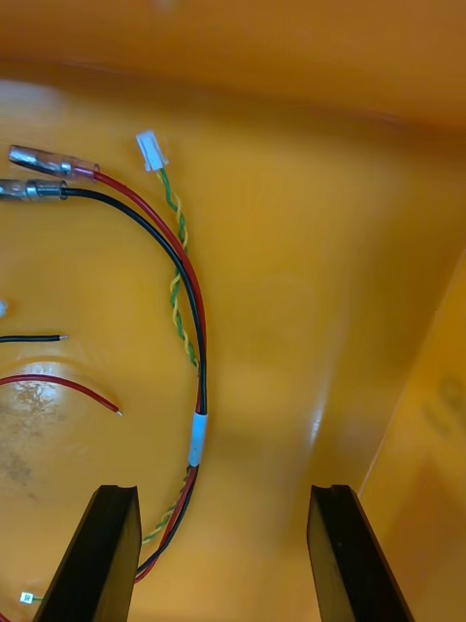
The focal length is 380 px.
Quick one: depth of point column 53, row 173? Reply in plain English. The camera sees point column 53, row 173 at a depth of 9.7cm.
checking depth order, point column 417, row 167 or point column 36, row 585 nearer the camera? Reply in plain English. In the depth comparison of point column 417, row 167 and point column 36, row 585, the closer one is point column 417, row 167.
Give me the range from the camera to point column 90, row 397. Reply in plain English. From the viewpoint of this photo, point column 90, row 397 is 12.9cm away.
When you look at this photo, can you tell me which of the two, point column 196, row 435 or point column 196, row 515, is positioned farther away from the camera that took it? Reply in plain English. Checking point column 196, row 435 against point column 196, row 515, the farther from the camera turns out to be point column 196, row 515.
How much distance lies between point column 227, row 383 and point column 196, row 515, point to point? Reply in plain English. The segment joining point column 227, row 383 and point column 196, row 515 has a length of 6.5cm.
